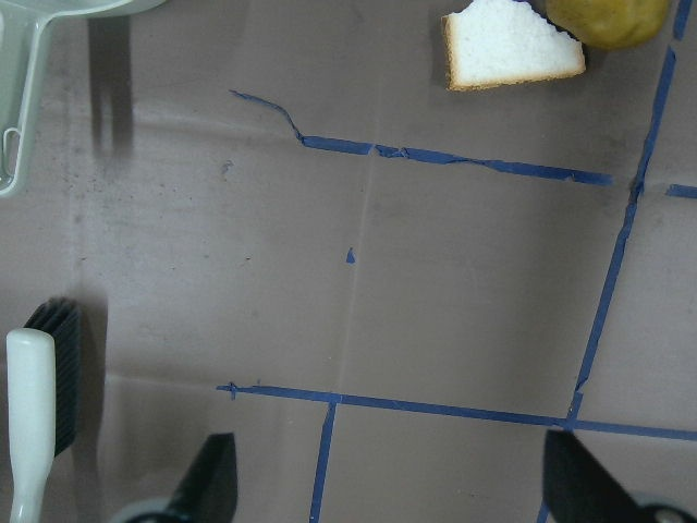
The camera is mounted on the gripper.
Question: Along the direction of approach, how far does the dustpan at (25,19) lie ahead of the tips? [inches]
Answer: about 8.4 in

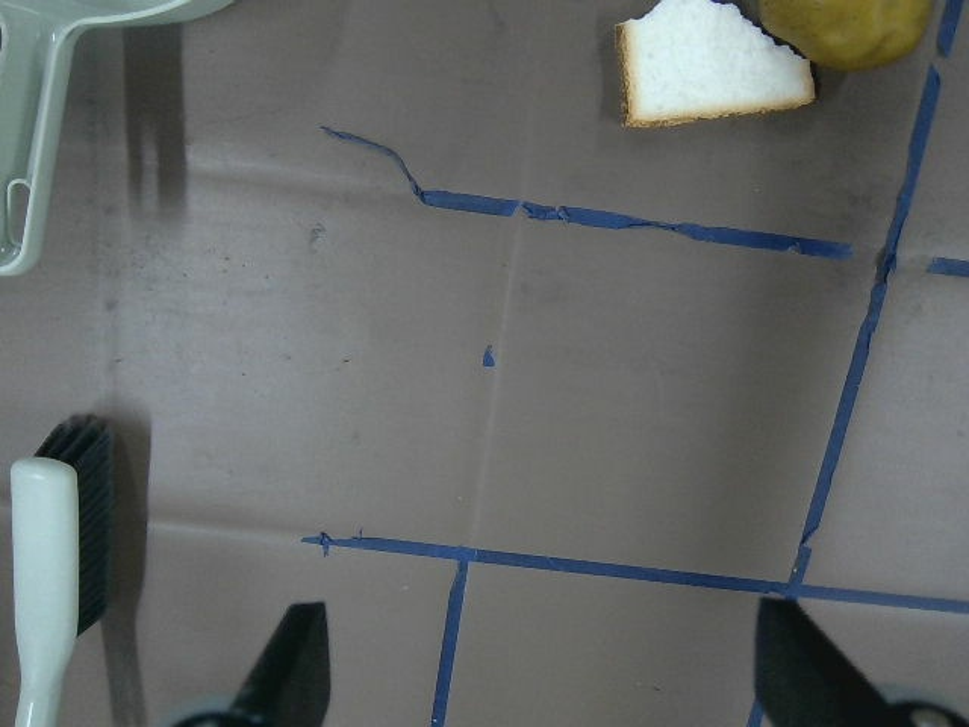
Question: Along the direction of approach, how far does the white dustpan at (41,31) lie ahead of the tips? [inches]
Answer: about 8.5 in

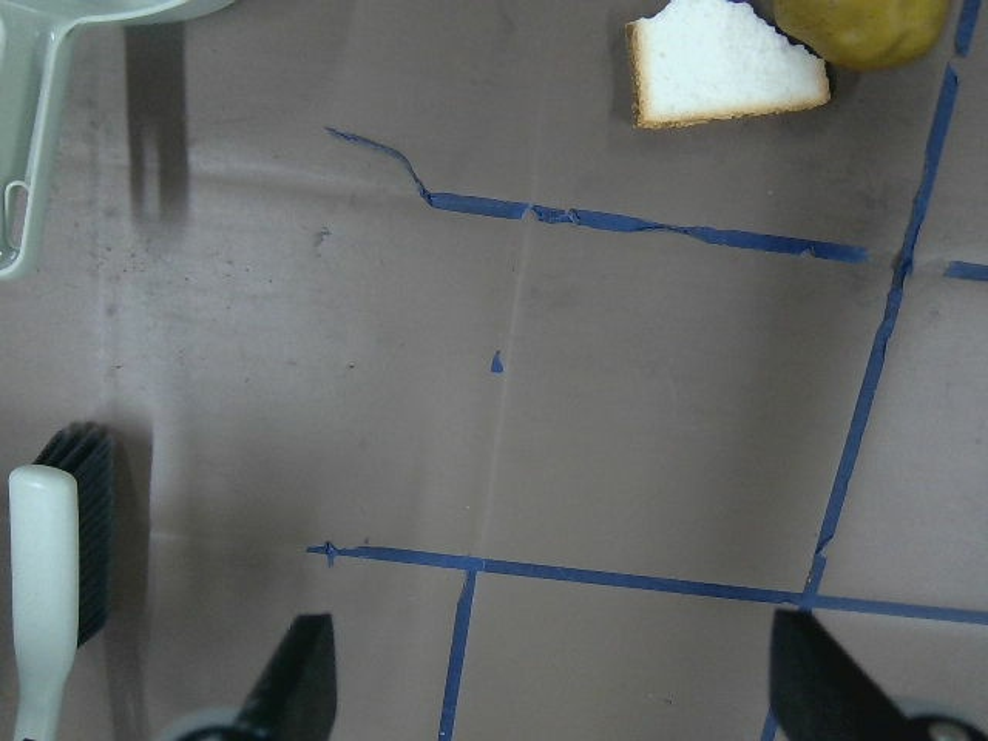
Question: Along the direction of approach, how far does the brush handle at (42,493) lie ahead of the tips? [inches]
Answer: about 9.7 in

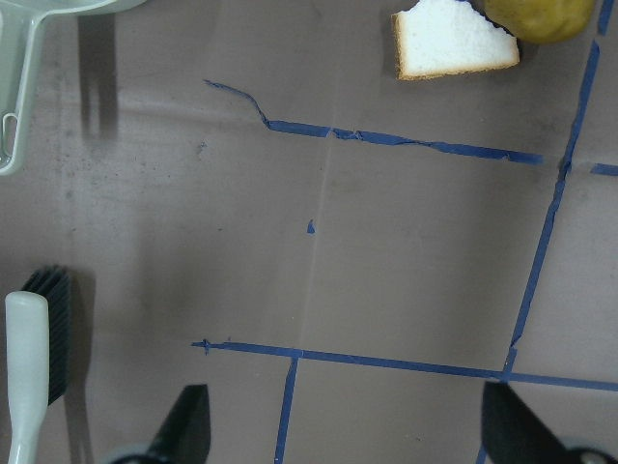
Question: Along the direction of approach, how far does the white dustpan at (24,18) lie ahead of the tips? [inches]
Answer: about 8.4 in

